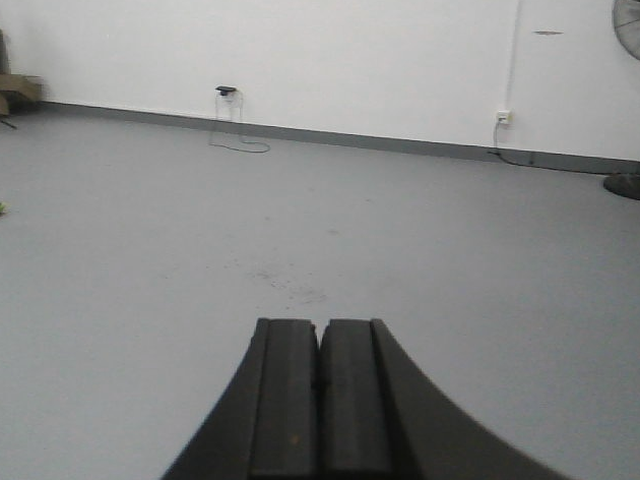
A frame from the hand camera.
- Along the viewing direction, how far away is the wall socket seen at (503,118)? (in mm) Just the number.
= 3103
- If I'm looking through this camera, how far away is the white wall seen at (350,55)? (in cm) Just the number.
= 336.5
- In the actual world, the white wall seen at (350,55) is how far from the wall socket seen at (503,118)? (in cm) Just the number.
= 107.5
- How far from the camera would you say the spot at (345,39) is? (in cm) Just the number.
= 333.3
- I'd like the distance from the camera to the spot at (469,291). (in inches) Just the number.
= 72.9
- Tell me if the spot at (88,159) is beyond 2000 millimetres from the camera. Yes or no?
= Yes
